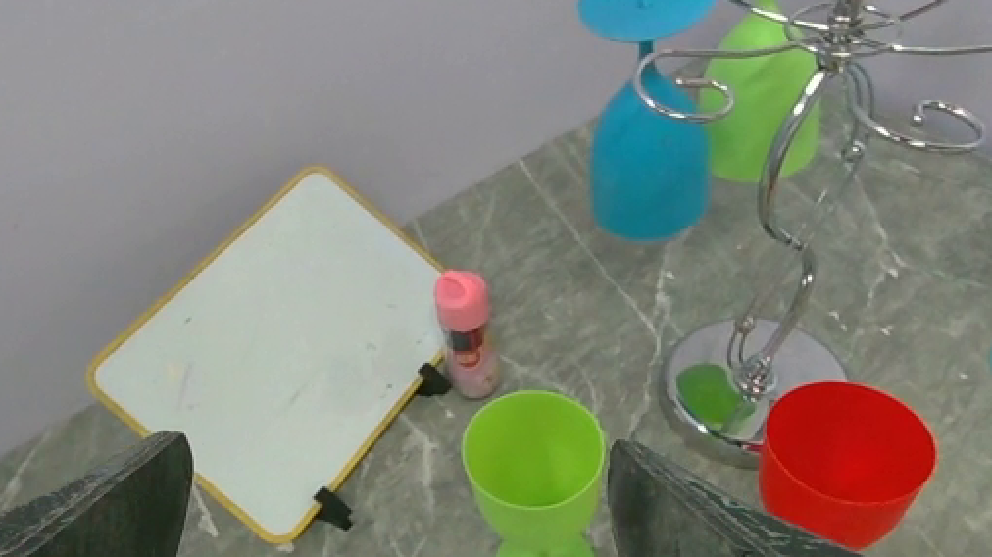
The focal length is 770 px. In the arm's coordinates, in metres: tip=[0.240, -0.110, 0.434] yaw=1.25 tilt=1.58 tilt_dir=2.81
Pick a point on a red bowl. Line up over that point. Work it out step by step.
Red bowl: pixel (847, 459)
Where the gripper would land: below the picture
Gap right in the picture ~ 0.216 m
Gap up in the picture ~ 0.179 m
Picture right, in the arm's axes = (cos(yaw), sin(yaw)) = (cos(1.25), sin(1.25)) = (0.315, 0.949)
Picture up, in the arm's axes = (-sin(yaw), cos(yaw)) = (-0.949, 0.315)
Move = gap right * picture right + gap up * picture up = 0.216 * (0.315, 0.949) + 0.179 * (-0.949, 0.315) = (-0.102, 0.261) m
Target = tip + move = (0.240, -0.110) + (-0.102, 0.261) = (0.138, 0.151) m
Distance to move = sqrt((-0.102)**2 + 0.261**2) = 0.280 m
Lined up already (within 0.02 m)? 0.280 >= 0.02, so no
